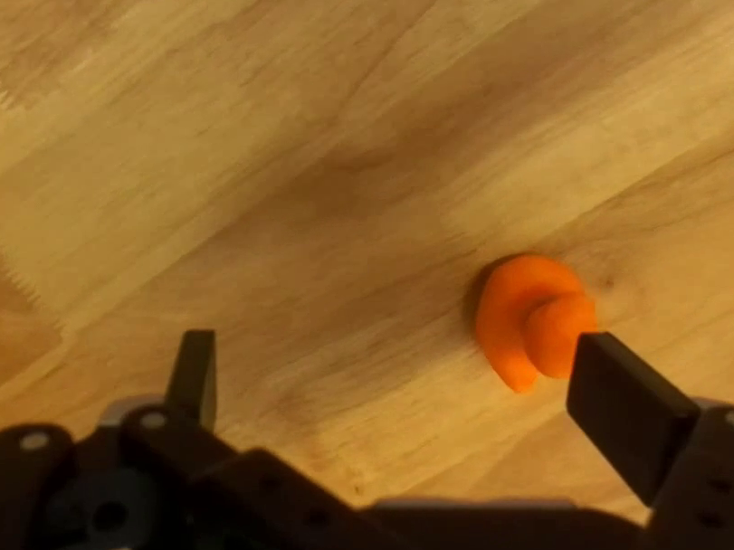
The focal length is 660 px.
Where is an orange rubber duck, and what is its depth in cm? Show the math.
Pixel: (538, 306)
Endpoints: (482, 350), (584, 290)
Apparent span = sqrt((584 - 482)^2 + (350 - 290)^2) = 118 px
Physical span ≈ 4.4 cm
Distance = focal length * physical span / apparent span = 660 * 4.4 / 118 = 24.6 cm
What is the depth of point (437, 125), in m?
0.241
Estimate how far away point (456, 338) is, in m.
0.278
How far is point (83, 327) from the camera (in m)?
0.283
